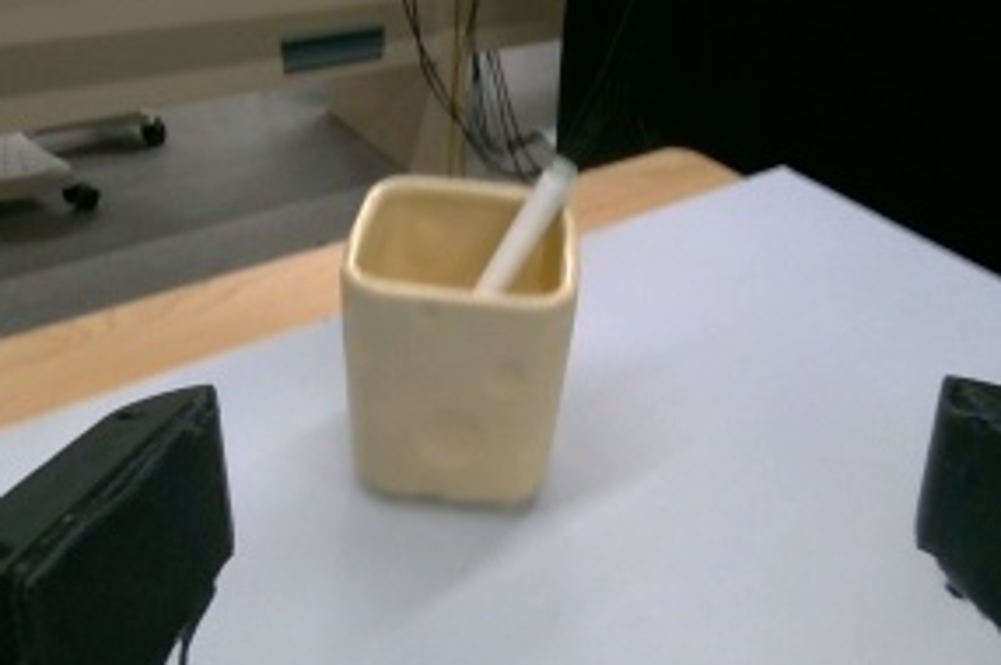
[INFO] width (the cup) (centimetres): 8
[INFO] the stick or the cup in front: cup
[INFO] max dimension of the cup (centimetres): 13
